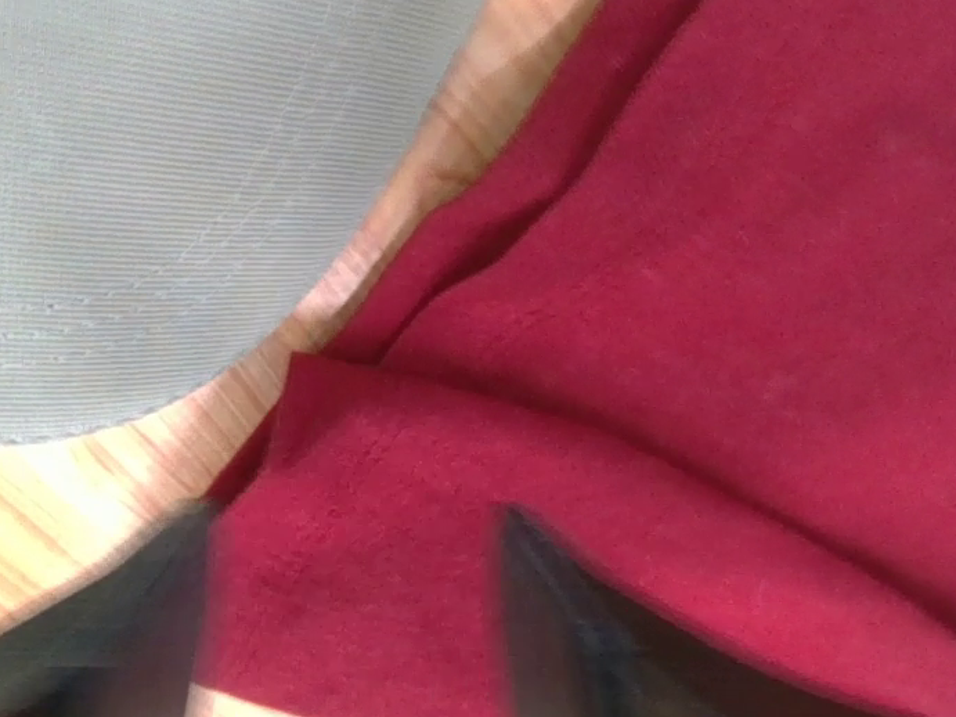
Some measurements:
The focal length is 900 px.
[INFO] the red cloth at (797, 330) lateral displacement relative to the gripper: right by 3.7 inches
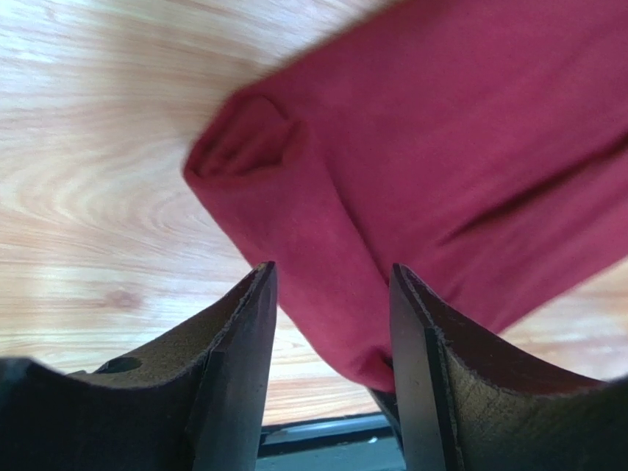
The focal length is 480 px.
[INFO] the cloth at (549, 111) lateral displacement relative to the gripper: right by 3.9 inches
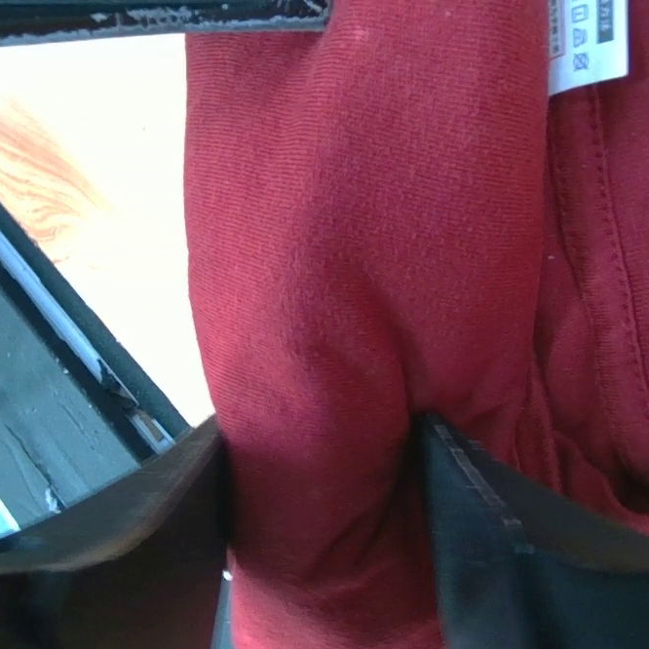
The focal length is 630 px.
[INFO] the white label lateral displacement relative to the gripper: right by 1.9 inches
